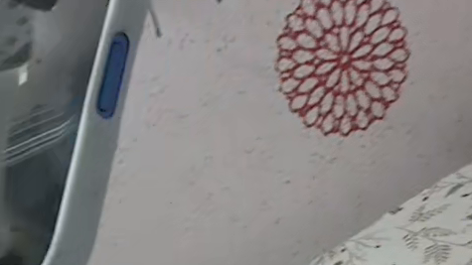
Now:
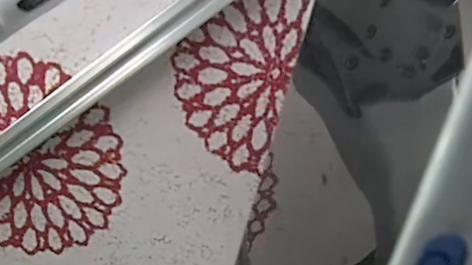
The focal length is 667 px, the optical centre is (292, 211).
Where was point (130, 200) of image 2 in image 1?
out of view
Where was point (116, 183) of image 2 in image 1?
out of view
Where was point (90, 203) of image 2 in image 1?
out of view
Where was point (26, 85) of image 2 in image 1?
out of view
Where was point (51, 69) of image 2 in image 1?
out of view
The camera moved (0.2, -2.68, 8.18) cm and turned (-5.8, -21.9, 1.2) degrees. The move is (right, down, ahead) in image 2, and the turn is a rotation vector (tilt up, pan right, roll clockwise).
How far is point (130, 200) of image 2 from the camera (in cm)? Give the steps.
Match in image 1: out of view, so can't triangulate
Estimated depth ≈ 72.7 cm
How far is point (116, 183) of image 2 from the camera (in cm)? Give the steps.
Match in image 1: out of view, so can't triangulate
Estimated depth ≈ 72.0 cm
